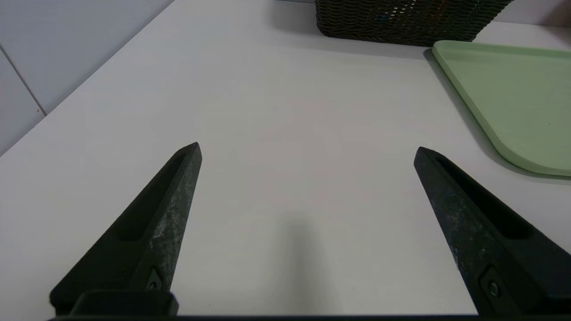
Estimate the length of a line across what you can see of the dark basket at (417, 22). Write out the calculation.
Real span ~ 23.8 cm
Opposite edges: (317, 23), (488, 23)
Span in the image = 488 - 317 = 171 px
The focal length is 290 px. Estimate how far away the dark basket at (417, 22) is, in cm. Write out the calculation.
Distance from the camera = focal length * real span / span in the image = 290 * 23.8 / 171 = 40.4 cm
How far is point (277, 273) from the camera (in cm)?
17.8
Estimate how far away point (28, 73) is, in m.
0.254
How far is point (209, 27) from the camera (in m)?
0.441
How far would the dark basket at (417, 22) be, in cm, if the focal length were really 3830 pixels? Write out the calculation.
Distance from the camera = focal length * real span / span in the image = 3830 * 23.8 / 171 = 533.1 cm
